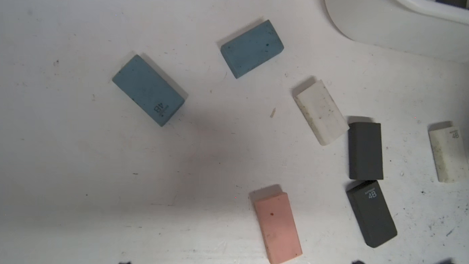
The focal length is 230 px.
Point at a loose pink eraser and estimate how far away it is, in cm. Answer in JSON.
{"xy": [277, 228], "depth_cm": 16.5}
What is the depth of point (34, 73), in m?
0.155
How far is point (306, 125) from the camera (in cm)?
18.5
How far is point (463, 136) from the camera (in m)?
0.208
